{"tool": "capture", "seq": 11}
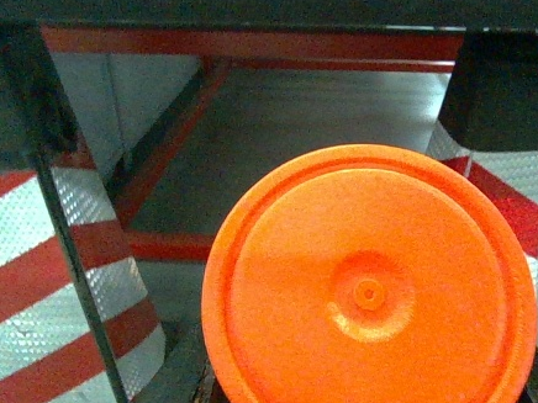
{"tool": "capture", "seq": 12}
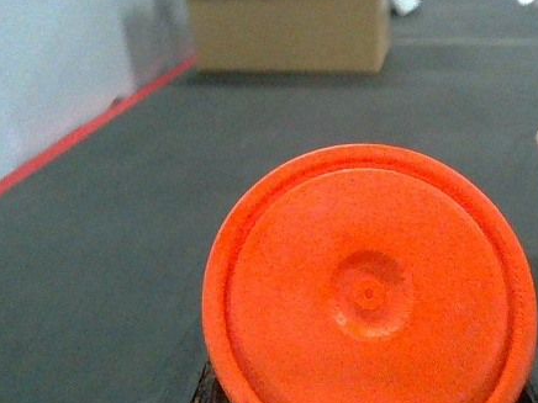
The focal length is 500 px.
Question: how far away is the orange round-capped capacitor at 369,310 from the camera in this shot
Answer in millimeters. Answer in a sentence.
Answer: It's roughly 68 mm from the lens.

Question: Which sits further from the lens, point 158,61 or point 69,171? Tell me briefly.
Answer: Farther: point 158,61

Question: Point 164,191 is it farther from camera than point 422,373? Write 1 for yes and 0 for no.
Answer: 1

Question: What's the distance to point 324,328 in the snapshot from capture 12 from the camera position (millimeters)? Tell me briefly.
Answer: Looks like 68 mm.

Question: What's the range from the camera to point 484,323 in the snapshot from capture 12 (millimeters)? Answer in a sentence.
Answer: I'd estimate 65 mm.

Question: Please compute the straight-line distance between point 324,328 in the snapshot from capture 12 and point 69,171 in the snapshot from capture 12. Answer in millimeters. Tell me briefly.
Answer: Approximately 795 mm.

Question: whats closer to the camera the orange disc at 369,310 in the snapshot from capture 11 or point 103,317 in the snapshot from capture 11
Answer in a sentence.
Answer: That would be the orange disc at 369,310 in the snapshot from capture 11.

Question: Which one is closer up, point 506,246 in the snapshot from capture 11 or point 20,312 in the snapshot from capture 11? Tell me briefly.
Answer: Point 506,246 in the snapshot from capture 11, it seems.

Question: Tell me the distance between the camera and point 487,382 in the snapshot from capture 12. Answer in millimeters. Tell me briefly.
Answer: Estimated at 64 mm.

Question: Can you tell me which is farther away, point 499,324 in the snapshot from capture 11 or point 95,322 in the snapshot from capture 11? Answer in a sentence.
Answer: Point 95,322 in the snapshot from capture 11 is farther.

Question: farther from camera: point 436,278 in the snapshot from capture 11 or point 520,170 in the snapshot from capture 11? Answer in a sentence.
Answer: Point 520,170 in the snapshot from capture 11 is deeper.

